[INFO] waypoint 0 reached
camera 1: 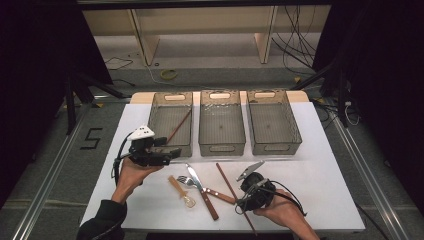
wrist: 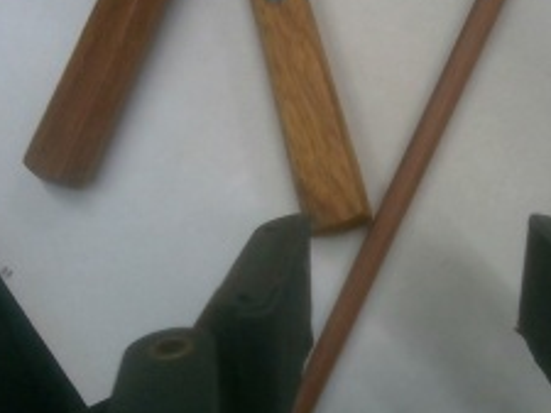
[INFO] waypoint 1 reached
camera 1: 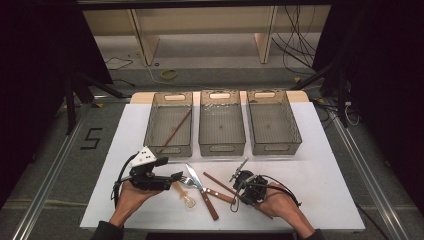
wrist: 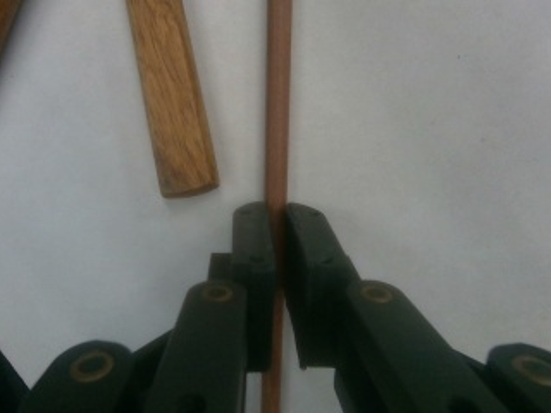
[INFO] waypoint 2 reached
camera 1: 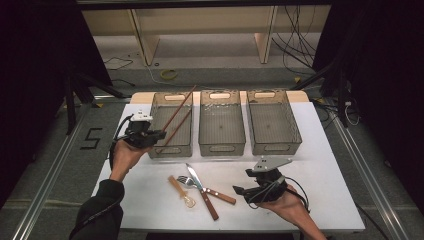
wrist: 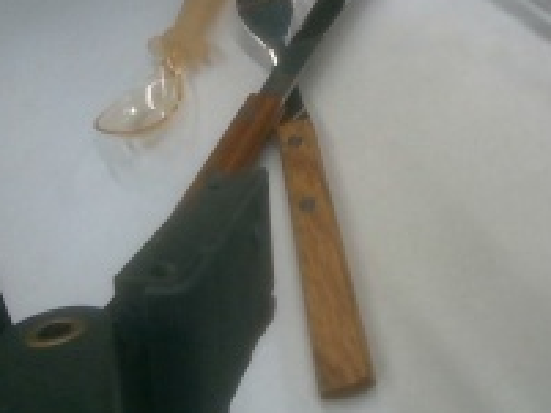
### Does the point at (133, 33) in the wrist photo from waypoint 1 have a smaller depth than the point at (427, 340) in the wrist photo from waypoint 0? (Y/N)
Y

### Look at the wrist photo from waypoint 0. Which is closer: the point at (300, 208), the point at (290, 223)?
the point at (290, 223)

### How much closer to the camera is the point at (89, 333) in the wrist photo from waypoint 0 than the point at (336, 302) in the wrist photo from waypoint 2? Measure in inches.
1.5 inches

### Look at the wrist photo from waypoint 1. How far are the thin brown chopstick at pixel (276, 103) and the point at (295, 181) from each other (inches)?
about 0.9 inches

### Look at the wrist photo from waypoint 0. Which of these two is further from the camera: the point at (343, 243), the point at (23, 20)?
the point at (23, 20)

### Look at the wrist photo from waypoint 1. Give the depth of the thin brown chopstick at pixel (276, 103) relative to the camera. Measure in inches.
about 4.2 inches

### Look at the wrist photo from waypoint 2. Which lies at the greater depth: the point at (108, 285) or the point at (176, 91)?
the point at (176, 91)

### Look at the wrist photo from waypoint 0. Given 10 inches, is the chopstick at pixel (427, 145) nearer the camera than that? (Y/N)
Y

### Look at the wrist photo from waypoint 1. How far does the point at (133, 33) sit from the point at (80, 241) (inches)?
about 2.4 inches

